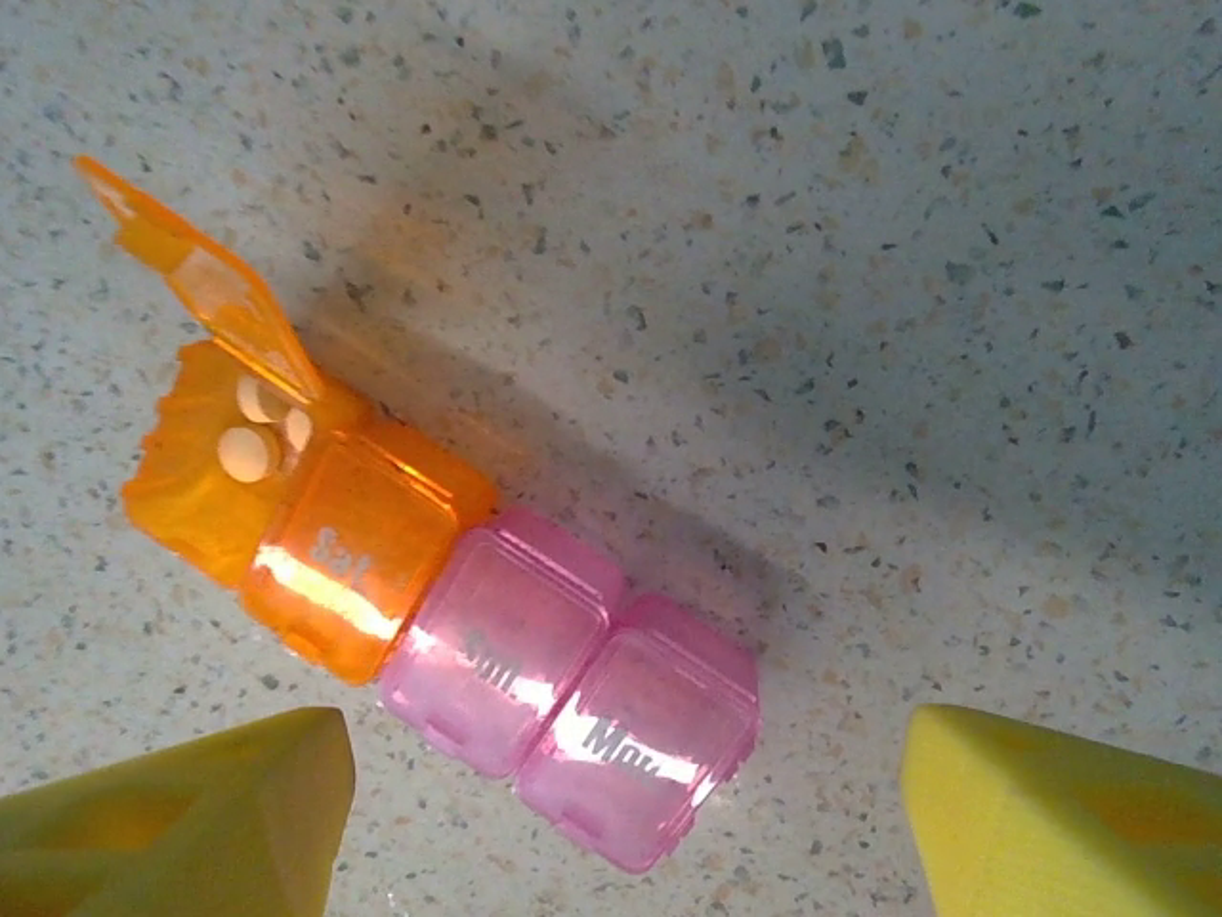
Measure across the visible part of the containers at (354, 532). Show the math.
Actual size ≈ 4.3 cm
Edge pixels: (277, 632), (428, 438)
Apparent size = √((428 - 277)² + (632 - 438)²) = 246 px
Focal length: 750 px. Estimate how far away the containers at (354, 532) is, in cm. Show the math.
Distance from the camera = focal length · actual size / apparent size = 750 · 4.3 / 246 = 13.1 cm
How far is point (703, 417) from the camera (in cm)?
13.2
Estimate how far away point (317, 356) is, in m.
0.144
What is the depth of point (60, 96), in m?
0.145
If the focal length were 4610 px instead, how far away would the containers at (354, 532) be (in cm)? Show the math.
Distance from the camera = focal length · actual size / apparent size = 4610 · 4.3 / 246 = 80.6 cm
